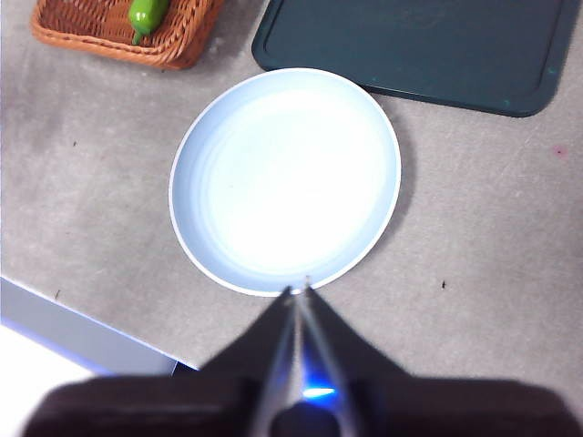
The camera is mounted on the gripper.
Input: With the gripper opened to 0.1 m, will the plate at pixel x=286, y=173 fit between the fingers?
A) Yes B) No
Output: B
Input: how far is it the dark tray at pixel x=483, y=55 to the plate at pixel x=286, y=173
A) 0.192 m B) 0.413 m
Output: A
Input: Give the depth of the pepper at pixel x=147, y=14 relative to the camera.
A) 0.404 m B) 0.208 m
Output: A
